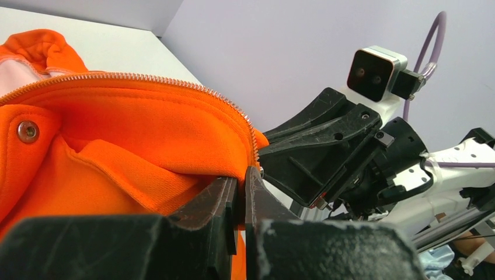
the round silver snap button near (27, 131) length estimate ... 1.1 cm.
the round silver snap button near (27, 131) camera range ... 12.3 cm.
